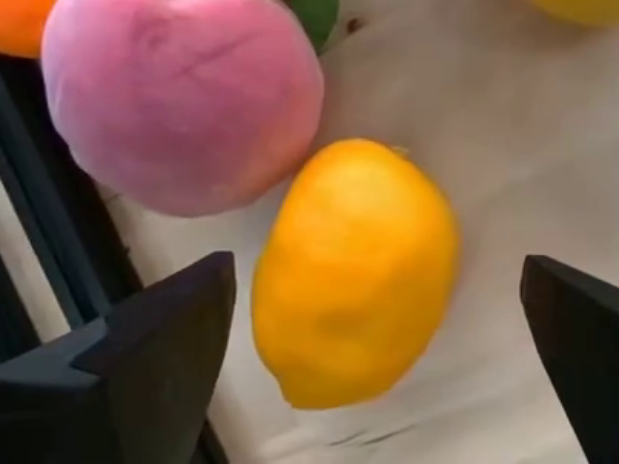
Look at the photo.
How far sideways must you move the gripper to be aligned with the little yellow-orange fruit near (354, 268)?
left by 0.008m

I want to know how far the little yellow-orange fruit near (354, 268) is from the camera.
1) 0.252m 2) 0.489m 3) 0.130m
3

